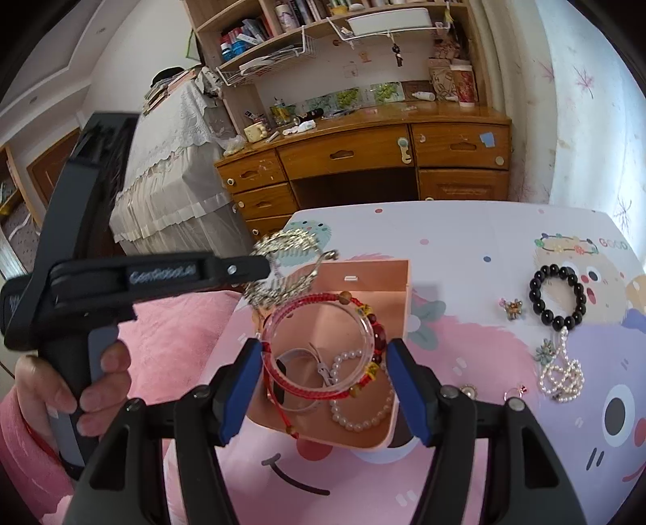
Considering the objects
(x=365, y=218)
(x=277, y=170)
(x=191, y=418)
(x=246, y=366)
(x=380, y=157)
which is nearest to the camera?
(x=191, y=418)

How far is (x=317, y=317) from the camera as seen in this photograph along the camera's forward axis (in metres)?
0.27

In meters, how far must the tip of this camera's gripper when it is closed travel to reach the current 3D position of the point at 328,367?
0.11

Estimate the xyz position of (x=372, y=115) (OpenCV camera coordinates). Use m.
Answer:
(0.174, -0.585, 0.738)

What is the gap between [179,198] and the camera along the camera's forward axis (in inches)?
41.14

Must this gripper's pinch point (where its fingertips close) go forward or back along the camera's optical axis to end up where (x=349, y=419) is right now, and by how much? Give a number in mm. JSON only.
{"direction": "forward", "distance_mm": 56}

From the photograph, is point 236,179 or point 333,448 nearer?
point 333,448

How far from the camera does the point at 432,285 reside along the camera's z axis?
0.26 meters

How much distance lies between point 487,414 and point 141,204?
67.19 inches

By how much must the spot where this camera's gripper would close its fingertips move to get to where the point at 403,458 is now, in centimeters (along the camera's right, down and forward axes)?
(6.2, 10.7, 2.3)

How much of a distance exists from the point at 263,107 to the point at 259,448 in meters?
1.53

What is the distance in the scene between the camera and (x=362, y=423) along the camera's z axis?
17.8 cm

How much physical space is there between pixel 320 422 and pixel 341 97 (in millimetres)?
1371

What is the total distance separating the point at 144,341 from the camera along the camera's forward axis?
0.55m

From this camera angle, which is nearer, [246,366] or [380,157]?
[246,366]

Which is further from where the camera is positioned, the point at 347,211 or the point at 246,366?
the point at 347,211

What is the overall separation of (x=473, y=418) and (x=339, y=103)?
1.40m

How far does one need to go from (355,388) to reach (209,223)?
1.21 metres

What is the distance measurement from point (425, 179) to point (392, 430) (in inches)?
31.76

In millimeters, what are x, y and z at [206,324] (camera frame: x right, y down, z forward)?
(-280, 110, 531)

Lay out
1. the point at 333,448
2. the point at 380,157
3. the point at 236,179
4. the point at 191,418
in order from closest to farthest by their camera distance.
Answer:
1. the point at 191,418
2. the point at 333,448
3. the point at 380,157
4. the point at 236,179

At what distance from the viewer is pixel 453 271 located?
10.50 inches

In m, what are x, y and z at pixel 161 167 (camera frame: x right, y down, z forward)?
(-0.888, -0.607, 1.034)

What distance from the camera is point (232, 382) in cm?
8.3

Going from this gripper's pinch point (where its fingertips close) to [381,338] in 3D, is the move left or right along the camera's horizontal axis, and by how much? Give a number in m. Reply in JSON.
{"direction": "right", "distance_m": 0.029}

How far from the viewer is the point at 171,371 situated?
0.46 metres

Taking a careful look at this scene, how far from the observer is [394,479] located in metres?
0.14
